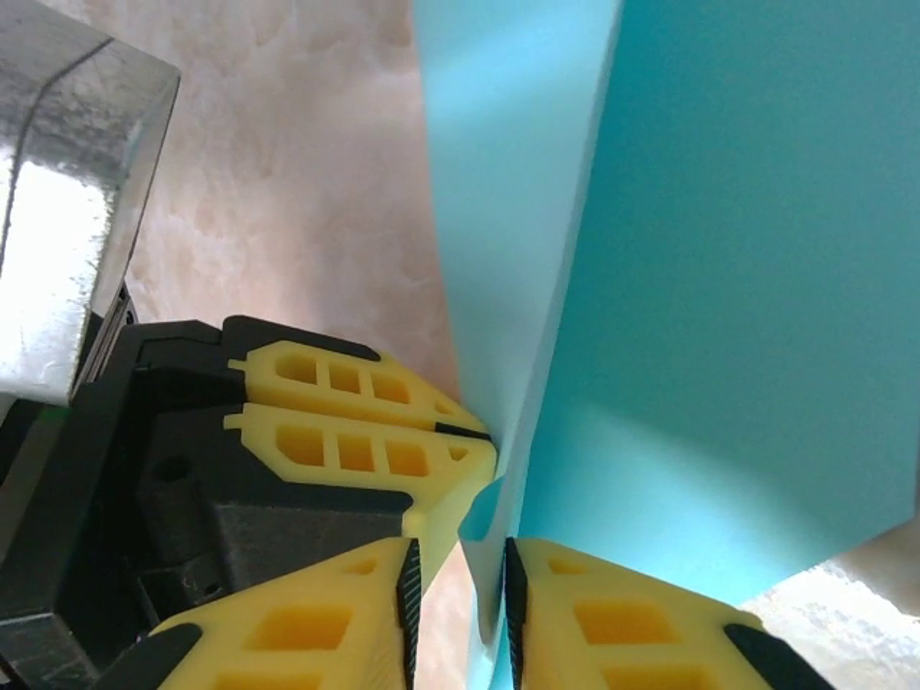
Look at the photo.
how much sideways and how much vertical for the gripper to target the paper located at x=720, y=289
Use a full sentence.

Lining the jaws up with the paper located at x=720, y=289 requires a translation of 45 mm to the right and 39 mm up.

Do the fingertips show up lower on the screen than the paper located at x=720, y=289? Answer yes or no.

Yes.

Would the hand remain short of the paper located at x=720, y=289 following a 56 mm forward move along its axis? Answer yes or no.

no

